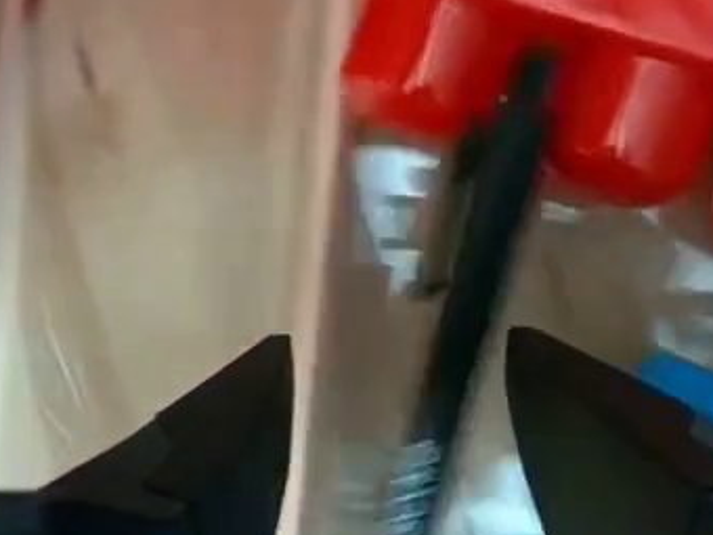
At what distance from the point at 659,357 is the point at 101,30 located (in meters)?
0.122

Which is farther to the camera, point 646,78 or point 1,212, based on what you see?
point 1,212

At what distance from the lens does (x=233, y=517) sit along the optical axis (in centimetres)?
6.8

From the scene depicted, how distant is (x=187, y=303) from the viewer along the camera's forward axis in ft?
0.433

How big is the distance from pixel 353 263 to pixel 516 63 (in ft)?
0.151

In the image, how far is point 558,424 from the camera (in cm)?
8.5

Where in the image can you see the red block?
(676,51)

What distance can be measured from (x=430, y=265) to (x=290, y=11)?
0.178 feet

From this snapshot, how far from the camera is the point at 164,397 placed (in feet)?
0.443

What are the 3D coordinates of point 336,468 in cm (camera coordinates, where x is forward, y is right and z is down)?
(13.3, -0.4, 3.9)

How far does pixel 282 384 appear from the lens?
8.9 cm

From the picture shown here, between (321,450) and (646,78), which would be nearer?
(646,78)

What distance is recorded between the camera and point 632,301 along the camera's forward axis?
0.413 feet

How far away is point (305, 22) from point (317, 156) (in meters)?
0.025

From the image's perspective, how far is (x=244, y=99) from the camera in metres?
0.126

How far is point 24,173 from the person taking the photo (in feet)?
0.432

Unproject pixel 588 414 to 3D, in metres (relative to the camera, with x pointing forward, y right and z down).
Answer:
(0.078, 0.026, 0.017)
